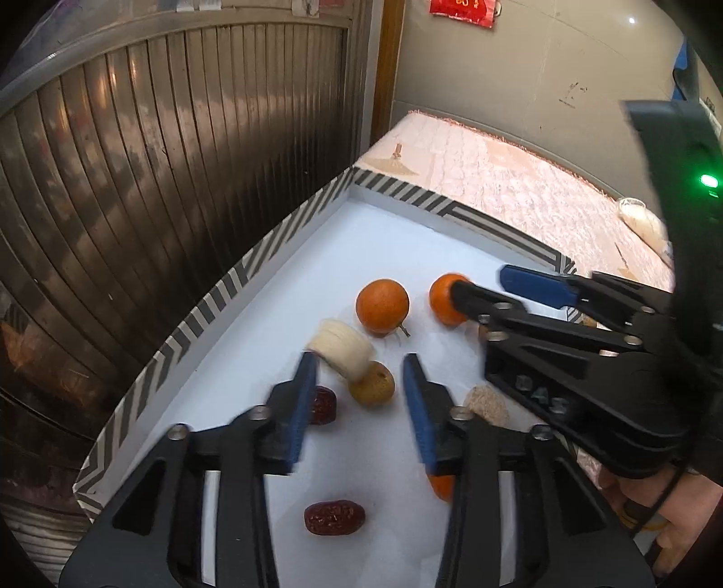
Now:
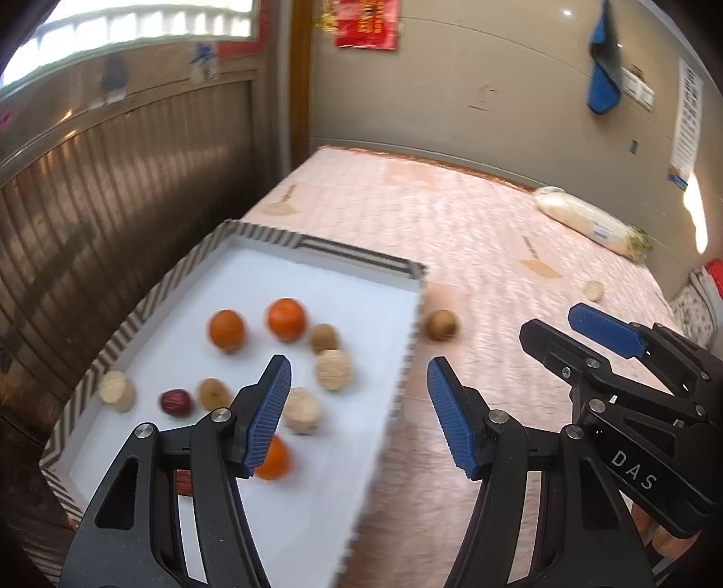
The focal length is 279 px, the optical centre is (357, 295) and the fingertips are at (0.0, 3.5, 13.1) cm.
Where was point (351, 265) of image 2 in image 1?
[499, 245]
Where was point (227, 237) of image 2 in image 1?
[348, 187]
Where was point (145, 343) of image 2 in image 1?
[238, 314]
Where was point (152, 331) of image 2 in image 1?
[250, 298]
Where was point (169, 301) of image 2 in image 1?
[278, 257]
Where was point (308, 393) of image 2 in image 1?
[492, 394]
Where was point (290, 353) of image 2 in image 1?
[452, 344]
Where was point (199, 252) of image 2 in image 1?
[321, 198]
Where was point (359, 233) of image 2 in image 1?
[486, 209]
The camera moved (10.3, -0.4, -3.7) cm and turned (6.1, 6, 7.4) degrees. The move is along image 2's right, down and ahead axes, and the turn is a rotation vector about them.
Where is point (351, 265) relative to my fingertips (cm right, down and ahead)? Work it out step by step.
Same point in image 1: (499, 245)
Lens distortion: too large to triangulate
Depth ~ 27.3 cm
Right of the camera = (x - centre x) * depth / focal length = (351 - 357) * 27.3 / 279 = -0.6 cm
Down from the camera = (y - centre y) * depth / focal length = (265 - 295) * 27.3 / 279 = -2.9 cm
Offset = (right, down, depth) - fingertips = (-0.6, -2.9, 27.3) - (0.0, 3.5, 13.1) = (-0.6, -6.4, 14.2) cm
Between the fingers? no
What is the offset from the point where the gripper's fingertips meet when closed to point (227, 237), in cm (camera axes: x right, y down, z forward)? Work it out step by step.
Same point in image 1: (348, 187)
Lens distortion: too large to triangulate
Depth ~ 28.7 cm
Right of the camera ~ -14.8 cm
Down from the camera ~ -6.6 cm
Offset = (right, down, depth) - fingertips = (-14.8, -6.6, 28.7) - (0.0, 3.5, 13.1) = (-14.8, -10.1, 15.6) cm
Between the fingers? no
